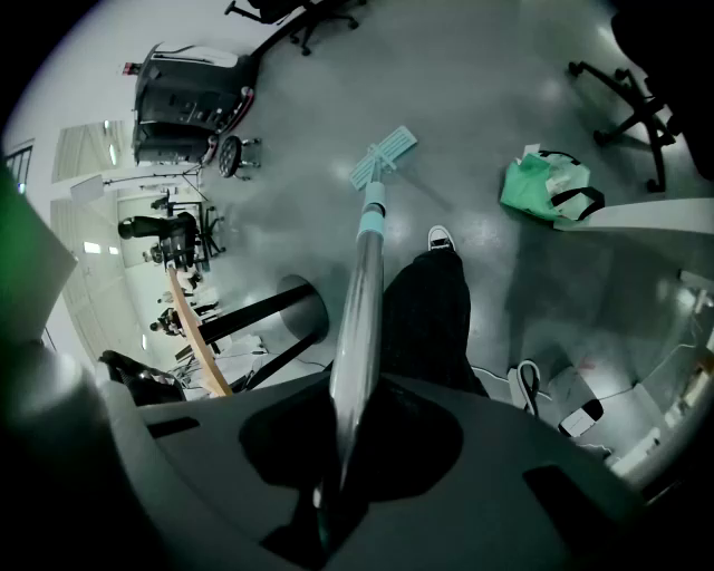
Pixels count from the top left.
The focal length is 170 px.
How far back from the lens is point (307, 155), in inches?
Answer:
By my estimate, point (307, 155) is 33.0 inches from the camera.
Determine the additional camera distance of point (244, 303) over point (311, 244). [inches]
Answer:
Along the optical axis, point (244, 303) lies beyond point (311, 244) by 31.8 inches.
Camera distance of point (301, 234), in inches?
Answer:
The image puts point (301, 234) at a depth of 40.3 inches.
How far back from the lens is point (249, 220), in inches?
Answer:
From the lens, point (249, 220) is about 50.8 inches away.
